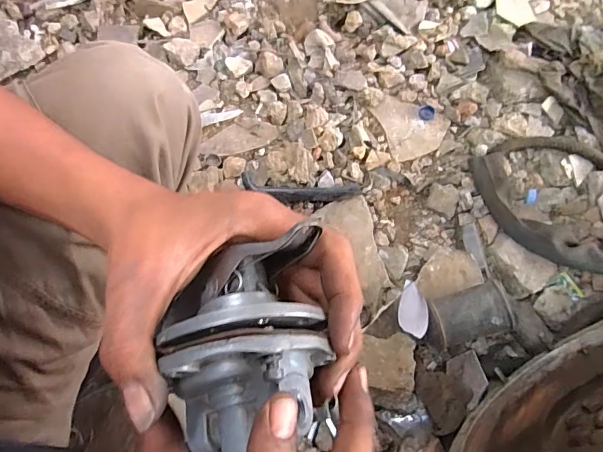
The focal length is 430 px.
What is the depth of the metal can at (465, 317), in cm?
67.5
